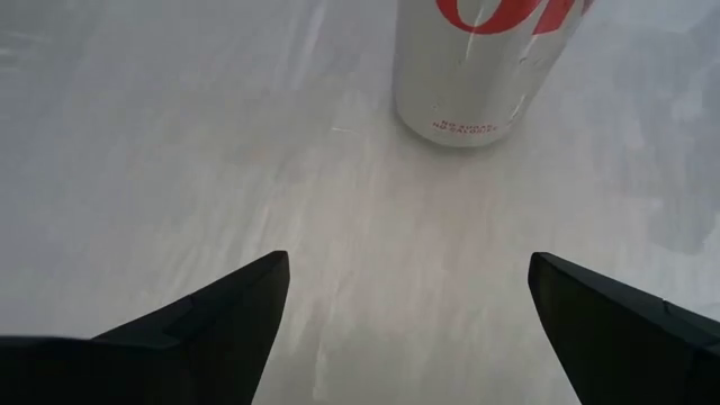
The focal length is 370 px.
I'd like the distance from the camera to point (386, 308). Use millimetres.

approximately 149 millimetres

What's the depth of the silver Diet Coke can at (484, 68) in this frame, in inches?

approximately 5.1 inches

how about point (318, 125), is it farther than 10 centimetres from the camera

yes

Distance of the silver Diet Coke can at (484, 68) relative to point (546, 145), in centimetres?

approximately 7.0 centimetres

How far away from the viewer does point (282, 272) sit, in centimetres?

approximately 10.2 centimetres

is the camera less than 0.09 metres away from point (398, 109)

no

